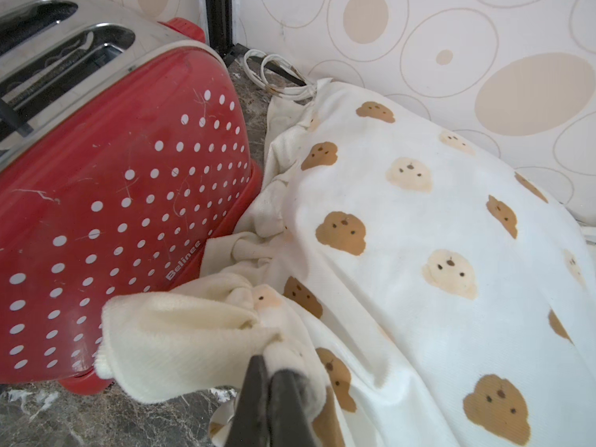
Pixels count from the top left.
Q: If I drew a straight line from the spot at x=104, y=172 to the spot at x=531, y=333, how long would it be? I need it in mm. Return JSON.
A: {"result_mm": 307}
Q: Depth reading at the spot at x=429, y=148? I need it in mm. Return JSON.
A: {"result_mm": 283}
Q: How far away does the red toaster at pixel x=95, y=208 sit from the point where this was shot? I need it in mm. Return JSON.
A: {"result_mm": 134}
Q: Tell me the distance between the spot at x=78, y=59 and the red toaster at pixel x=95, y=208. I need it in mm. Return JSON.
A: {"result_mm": 97}
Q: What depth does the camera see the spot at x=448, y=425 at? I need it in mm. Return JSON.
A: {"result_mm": 182}
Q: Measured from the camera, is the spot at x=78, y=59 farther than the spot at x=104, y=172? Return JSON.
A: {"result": true}
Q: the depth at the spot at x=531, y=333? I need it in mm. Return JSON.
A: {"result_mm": 220}
